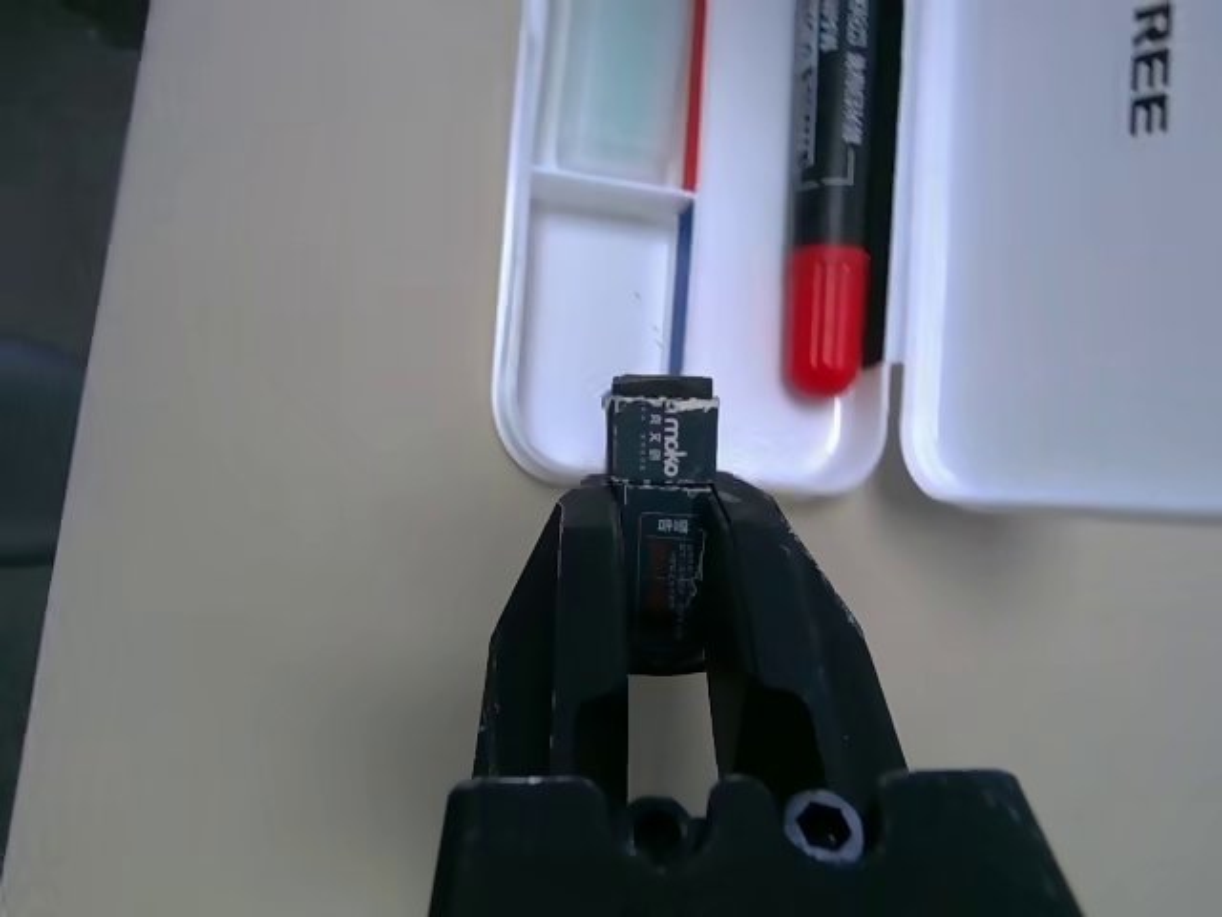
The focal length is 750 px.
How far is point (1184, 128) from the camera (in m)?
0.13
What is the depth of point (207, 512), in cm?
15.2
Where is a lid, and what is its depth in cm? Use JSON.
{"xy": [1054, 281], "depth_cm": 14.8}
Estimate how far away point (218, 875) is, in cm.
15.0
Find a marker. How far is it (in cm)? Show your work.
Position in the image: (833, 56)
Edge pixels: (794, 197), (865, 199)
Span in pixels = sqrt((865 - 794)^2 + (199 - 197)^2) = 71 px
Physical span ≈ 1.6 cm
Distance from the camera = focal length * physical span / span in pixels = 750 * 1.6 / 71 = 16.9 cm
